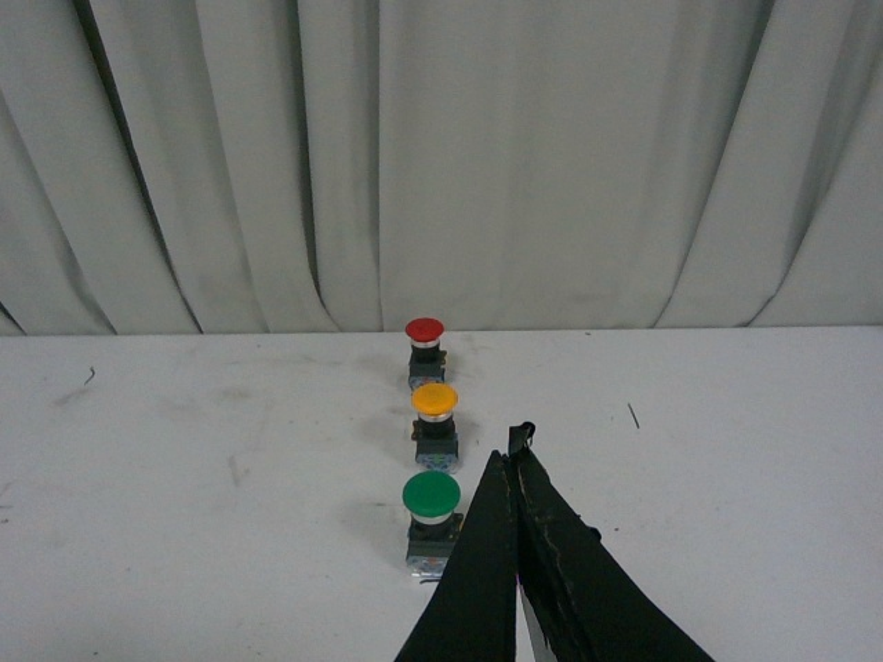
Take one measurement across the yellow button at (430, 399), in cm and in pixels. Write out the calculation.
Actual size ≈ 3.7 cm
Opposite edges: (411, 399), (457, 399)
Size in pixels = 457 − 411 = 46 px
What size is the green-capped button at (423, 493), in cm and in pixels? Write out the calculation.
Actual size ≈ 3.7 cm
Opposite edges: (403, 493), (460, 493)
Size in pixels = 460 − 403 = 57 px
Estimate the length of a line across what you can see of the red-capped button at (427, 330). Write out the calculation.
Actual size ≈ 3.7 cm
Opposite edges: (406, 330), (443, 330)
Size in pixels = 443 − 406 = 37 px
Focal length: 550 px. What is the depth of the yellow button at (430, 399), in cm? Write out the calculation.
Depth = focal length × actual size / size in pixels = 550 × 3.7 / 46 = 44.2 cm
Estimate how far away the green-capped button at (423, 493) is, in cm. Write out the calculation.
Depth = focal length × actual size / size in pixels = 550 × 3.7 / 57 = 35.7 cm
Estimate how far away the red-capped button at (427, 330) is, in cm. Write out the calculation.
Depth = focal length × actual size / size in pixels = 550 × 3.7 / 37 = 55.0 cm
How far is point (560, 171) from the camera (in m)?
0.549
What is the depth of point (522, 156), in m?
0.540
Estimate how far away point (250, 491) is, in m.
0.469
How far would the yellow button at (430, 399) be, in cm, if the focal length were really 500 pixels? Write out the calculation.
Depth = focal length × actual size / size in pixels = 500 × 3.7 / 46 = 40.2 cm
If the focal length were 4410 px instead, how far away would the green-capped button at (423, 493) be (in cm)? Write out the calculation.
Depth = focal length × actual size / size in pixels = 4410 × 3.7 / 57 = 286.3 cm
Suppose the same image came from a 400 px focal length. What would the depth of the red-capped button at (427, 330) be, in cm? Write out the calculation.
Depth = focal length × actual size / size in pixels = 400 × 3.7 / 37 = 40.0 cm
